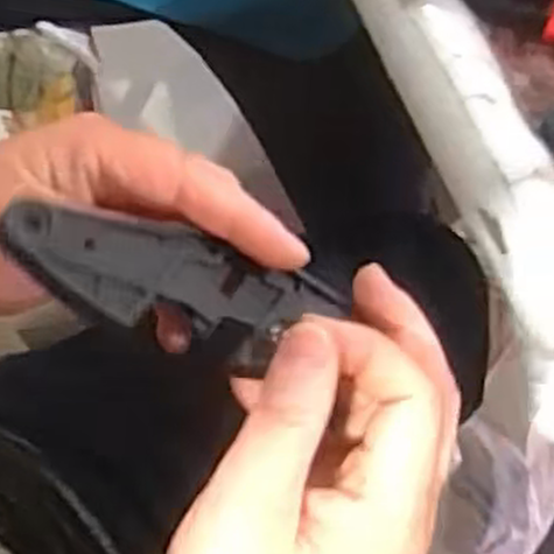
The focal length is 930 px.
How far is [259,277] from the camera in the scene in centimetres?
30.2

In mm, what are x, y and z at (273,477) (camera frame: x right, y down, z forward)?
(-1, 56, 269)

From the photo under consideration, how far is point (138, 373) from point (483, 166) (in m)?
0.23

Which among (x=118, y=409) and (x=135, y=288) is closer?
(x=135, y=288)

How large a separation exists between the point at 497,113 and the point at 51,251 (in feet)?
0.78

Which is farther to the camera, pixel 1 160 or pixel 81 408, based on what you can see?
pixel 81 408

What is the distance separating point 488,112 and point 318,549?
0.24m

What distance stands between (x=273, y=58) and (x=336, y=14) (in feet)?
0.21

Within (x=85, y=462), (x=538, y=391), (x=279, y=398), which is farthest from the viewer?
(x=538, y=391)

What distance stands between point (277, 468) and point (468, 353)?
0.40 metres

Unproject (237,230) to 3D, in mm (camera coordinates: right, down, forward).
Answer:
(-13, -15, 297)

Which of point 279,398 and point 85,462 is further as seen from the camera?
point 85,462

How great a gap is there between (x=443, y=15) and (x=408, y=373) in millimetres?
239

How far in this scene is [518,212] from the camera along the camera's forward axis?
0.41m

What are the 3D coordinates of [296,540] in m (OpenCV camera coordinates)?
(0.006, 0.073, 0.266)

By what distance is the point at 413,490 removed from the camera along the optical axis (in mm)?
270

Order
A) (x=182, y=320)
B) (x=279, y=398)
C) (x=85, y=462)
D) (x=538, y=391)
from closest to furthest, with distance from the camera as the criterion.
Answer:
(x=279, y=398), (x=182, y=320), (x=85, y=462), (x=538, y=391)

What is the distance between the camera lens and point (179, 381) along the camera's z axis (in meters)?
0.52

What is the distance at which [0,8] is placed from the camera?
53.1 centimetres

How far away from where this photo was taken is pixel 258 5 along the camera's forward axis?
0.58 m

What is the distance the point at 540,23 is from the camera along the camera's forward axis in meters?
0.45

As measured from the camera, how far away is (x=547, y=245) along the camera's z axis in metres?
0.40

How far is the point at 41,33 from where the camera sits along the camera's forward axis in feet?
1.80
